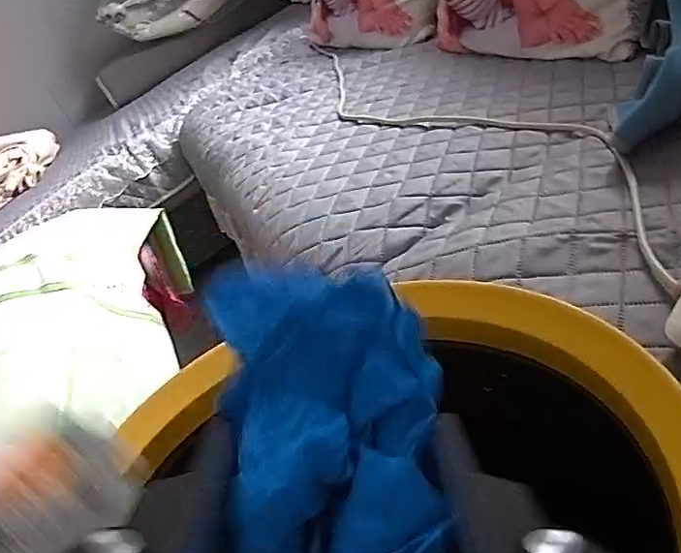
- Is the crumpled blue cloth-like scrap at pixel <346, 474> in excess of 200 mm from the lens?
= No.
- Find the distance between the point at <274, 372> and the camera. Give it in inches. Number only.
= 4.7
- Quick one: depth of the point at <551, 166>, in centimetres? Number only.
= 50.3
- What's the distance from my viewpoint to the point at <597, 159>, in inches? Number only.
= 18.8
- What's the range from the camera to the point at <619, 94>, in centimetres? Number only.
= 55.5
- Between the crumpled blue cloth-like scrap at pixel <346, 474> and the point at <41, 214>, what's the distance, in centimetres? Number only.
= 143.9
